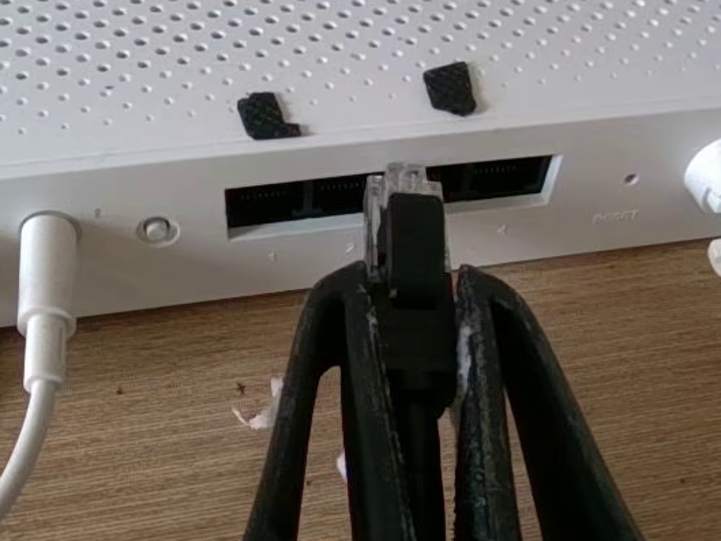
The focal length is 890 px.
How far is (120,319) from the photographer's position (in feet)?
0.499

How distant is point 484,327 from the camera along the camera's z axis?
4.31 inches

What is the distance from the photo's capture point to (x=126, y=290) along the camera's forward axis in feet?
0.482

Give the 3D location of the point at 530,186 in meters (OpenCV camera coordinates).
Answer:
(0.029, -0.014, 0.155)

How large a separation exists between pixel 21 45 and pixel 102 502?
0.075 meters

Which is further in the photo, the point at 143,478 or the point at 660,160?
the point at 660,160

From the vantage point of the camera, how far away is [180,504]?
128 millimetres

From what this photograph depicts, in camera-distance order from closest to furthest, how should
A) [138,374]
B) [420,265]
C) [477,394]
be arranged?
[477,394] → [420,265] → [138,374]

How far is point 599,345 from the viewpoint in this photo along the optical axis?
0.152 m

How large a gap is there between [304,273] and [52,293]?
0.045 meters

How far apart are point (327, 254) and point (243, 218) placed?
0.016 metres

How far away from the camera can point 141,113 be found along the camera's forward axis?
136 mm

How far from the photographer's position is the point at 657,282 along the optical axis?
0.534ft

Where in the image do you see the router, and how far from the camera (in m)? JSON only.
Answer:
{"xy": [281, 7], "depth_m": 0.157}

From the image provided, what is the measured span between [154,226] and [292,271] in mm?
26

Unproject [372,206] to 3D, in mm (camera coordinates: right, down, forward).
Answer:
(2, -9, 132)

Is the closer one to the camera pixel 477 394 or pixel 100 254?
pixel 477 394

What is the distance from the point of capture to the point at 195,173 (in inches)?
5.24
